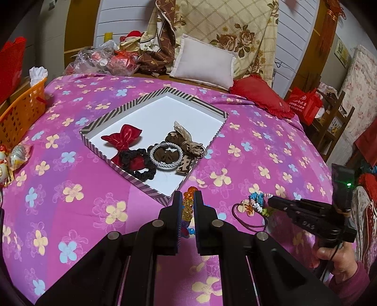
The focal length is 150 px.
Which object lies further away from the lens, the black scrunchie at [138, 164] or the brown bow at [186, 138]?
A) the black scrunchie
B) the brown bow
B)
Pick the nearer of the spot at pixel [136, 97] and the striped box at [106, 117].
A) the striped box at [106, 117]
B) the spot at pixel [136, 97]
A)
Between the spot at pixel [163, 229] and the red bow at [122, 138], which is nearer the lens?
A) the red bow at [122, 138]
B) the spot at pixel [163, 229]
B)
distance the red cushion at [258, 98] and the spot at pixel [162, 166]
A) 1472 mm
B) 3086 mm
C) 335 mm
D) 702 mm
D)
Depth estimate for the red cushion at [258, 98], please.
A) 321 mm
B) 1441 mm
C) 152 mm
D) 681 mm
D)
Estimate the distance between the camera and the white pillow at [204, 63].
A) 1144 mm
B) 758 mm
B)
